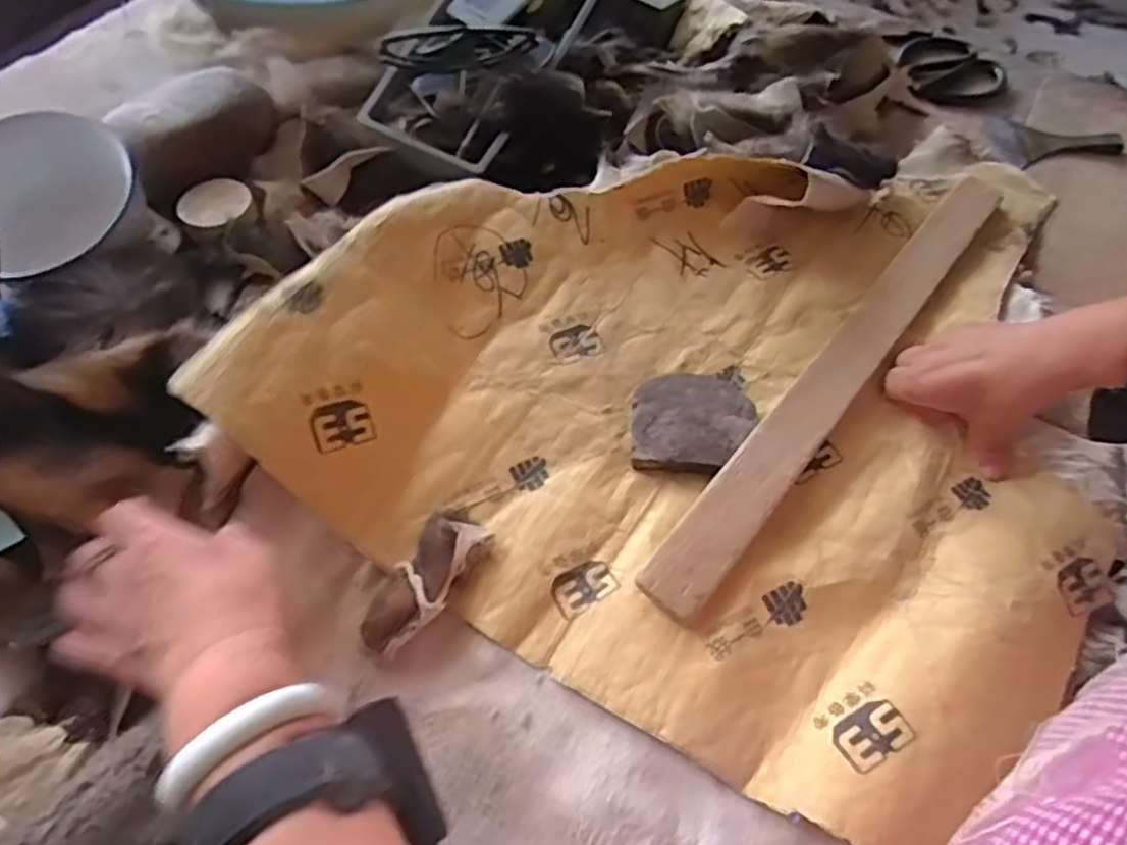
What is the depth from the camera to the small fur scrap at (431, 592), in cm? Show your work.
Edges: (470, 519), (371, 651)
Physical size across the line of sight ≈ 10.1 cm
Size in pixels = √((470 − 371)² + (651 − 519)²) = 165 px
Focal length ≈ 750 px
Distance = focal length × physical size / size in pixels = 750 × 10.1 / 165 = 45.9 cm
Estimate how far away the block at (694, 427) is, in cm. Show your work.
Edges: (631, 419), (759, 419)
Physical size across the line of sight ≈ 9.0 cm
Size in pixels = 759 − 631 = 128 px
Distance = focal length × physical size / size in pixels = 750 × 9.0 / 128 = 52.7 cm
